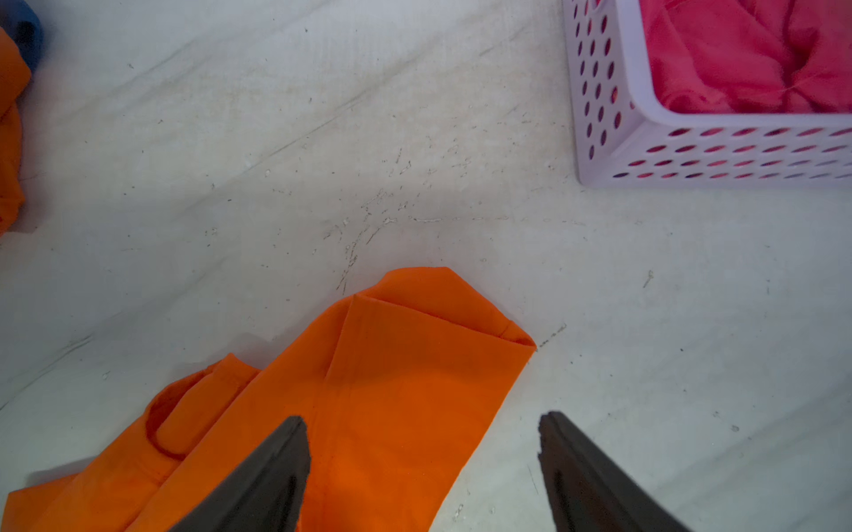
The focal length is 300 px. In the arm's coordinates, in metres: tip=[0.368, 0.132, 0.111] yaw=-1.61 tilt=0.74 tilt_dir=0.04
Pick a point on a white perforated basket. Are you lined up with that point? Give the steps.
White perforated basket: pixel (643, 145)
Spot straight below the gripper: (431, 393)
Gap right in the image ~ 0.108 m
Gap up in the image ~ 0.117 m
Image right, in the arm's axes = (cos(yaw), sin(yaw)) = (cos(-1.61), sin(-1.61)) = (-0.039, -0.999)
Image up, in the arm's axes = (-sin(yaw), cos(yaw)) = (0.999, -0.039)
Move = gap right * image right + gap up * image up = 0.108 * (-0.039, -0.999) + 0.117 * (0.999, -0.039) = (0.113, -0.112) m
Target = tip + move = (0.368, 0.132) + (0.113, -0.112) = (0.481, 0.020) m
Length of the move = sqrt(0.113**2 + (-0.112)**2) = 0.159 m
Lined up (within 0.02 m)? 0.159 >= 0.02, so no
